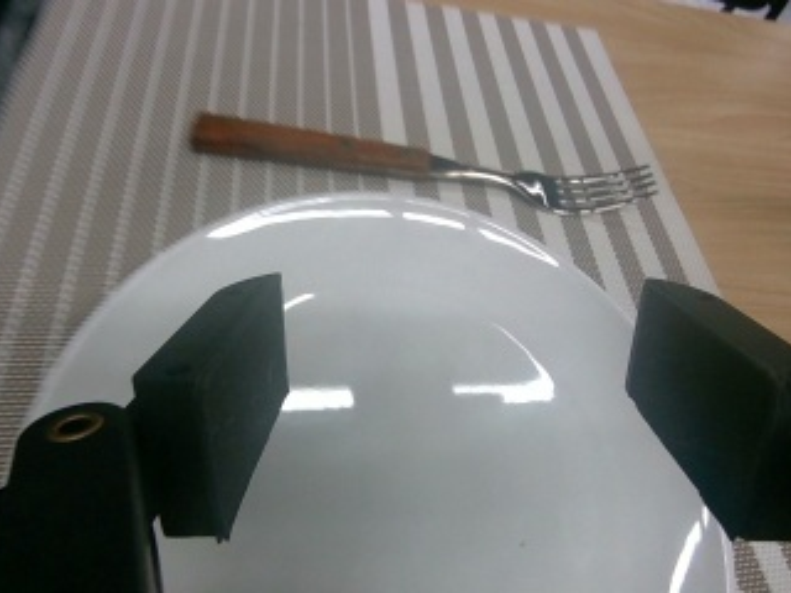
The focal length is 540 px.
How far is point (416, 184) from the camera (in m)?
0.237
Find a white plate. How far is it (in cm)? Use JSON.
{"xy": [465, 473], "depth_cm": 17.2}
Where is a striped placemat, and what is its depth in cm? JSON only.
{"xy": [485, 87], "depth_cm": 28.6}
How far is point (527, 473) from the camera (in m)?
0.176
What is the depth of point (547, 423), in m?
0.187
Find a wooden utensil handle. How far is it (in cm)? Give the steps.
Location: (233, 137)
Edges: (195, 131), (427, 163)
Apparent size = sqrt((427 - 195)^2 + (163 - 131)^2) = 234 px
Actual size ≈ 9.6 cm
Distance from the camera = focal length * actual size / apparent size = 540 * 9.6 / 234 = 22.2 cm
